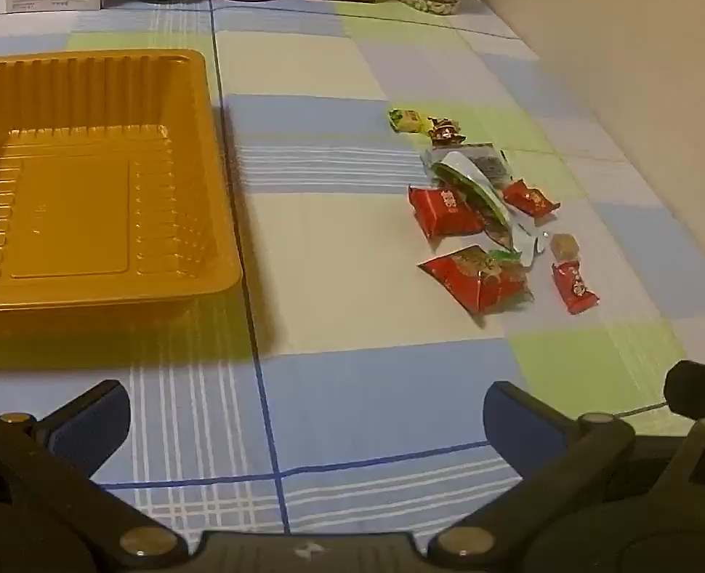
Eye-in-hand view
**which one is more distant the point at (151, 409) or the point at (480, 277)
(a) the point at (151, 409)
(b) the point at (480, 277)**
b

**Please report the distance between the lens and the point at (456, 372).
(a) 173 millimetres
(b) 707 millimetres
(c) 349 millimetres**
c

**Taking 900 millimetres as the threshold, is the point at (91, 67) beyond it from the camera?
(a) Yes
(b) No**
b

